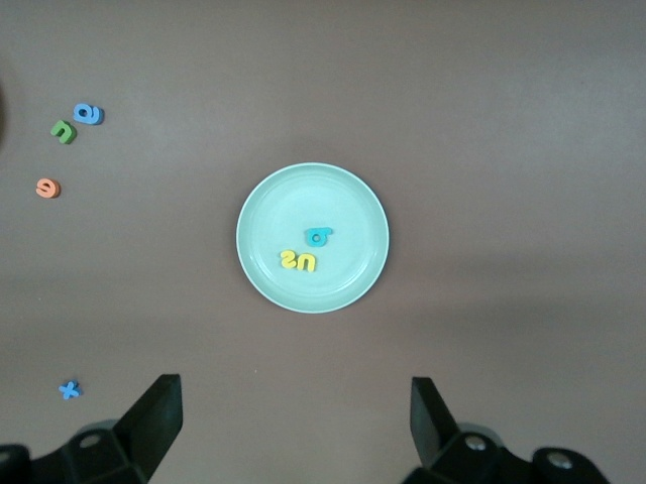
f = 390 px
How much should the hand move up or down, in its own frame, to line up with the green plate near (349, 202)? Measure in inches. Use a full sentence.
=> The TCP, moving up or down in gripper coordinates to center on the green plate near (349, 202), needs to go 2.9 inches up.
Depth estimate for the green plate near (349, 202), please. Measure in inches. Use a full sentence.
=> The z-distance from the camera to the green plate near (349, 202) is 20.3 inches.
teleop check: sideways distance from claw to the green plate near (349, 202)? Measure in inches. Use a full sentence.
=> Laterally, the green plate near (349, 202) lies away from the gripper tips by 1.8 inches right.
